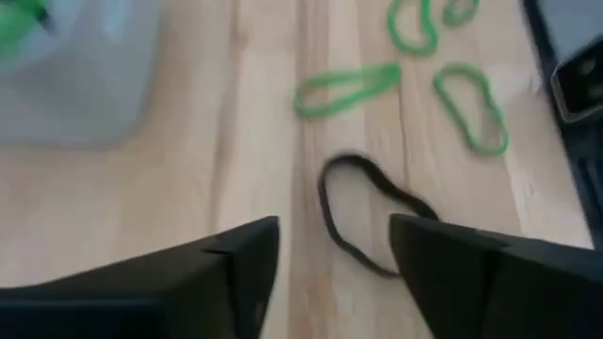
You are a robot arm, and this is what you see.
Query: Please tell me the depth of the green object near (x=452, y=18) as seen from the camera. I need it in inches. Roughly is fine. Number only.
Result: 9
